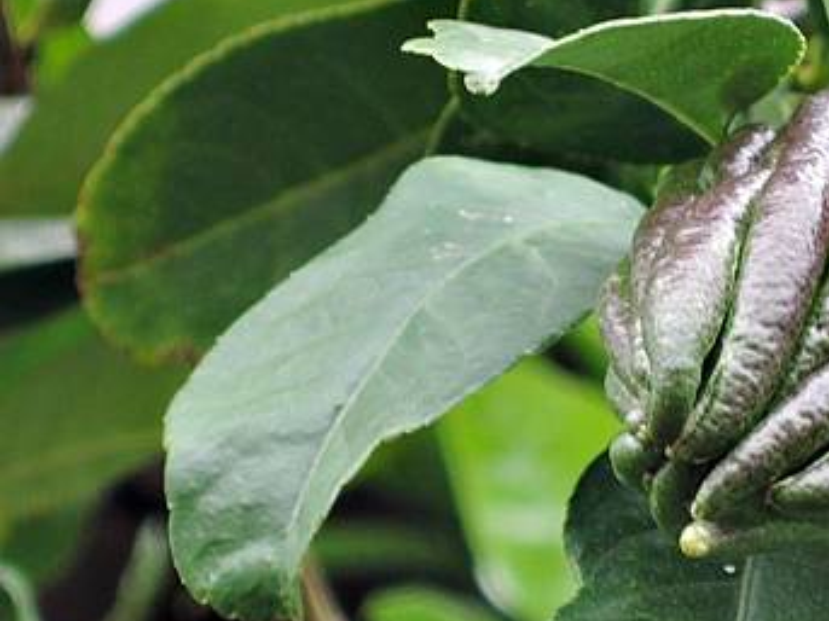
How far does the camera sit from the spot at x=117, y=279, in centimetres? The spot at x=117, y=279 sits about 56.2 centimetres away.
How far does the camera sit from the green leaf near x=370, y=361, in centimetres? The green leaf near x=370, y=361 sits about 43.1 centimetres away.
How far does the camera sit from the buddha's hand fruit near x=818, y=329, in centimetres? The buddha's hand fruit near x=818, y=329 sits about 38.2 centimetres away.
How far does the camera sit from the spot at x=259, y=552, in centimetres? The spot at x=259, y=552 sits about 41.8 centimetres away.
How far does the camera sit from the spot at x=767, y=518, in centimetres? The spot at x=767, y=518 sits about 37.8 centimetres away.
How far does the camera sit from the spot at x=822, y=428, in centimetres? The spot at x=822, y=428 sits about 37.6 centimetres away.
